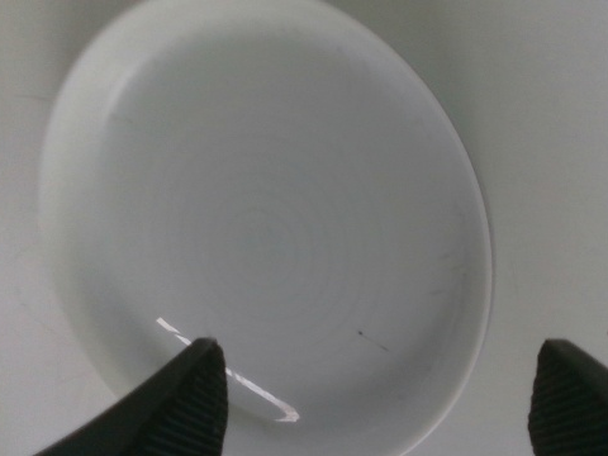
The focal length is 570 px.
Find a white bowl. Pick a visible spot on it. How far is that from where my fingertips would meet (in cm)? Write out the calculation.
Where the fingertips would meet: at (375, 385), depth ≈ 11.9 cm
White bowl: at (265, 217), depth ≈ 20.3 cm
Forward = object depth − fingertip depth = 20.3 − 11.9 = 8.4 cm
Right of the fingertips ≈ -3.4 cm
Down from the fingertips ≈ -3.7 cm
Total distance = √(forward² + right² + down²) = √(8.4² + (-3.4)² + (-3.7)²) = 9.8 cm
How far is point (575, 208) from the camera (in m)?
0.173
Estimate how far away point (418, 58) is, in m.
0.176
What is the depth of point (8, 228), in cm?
25.2
